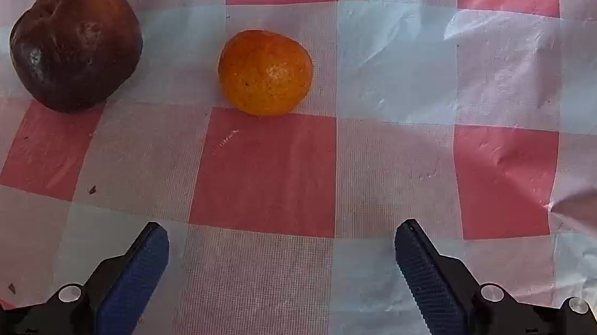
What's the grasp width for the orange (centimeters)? 3.9 centimetres
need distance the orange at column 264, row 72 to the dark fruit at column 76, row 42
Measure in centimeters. 8.0 centimetres
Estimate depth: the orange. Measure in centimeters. 12.3 centimetres
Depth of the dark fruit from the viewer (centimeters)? 11.3 centimetres
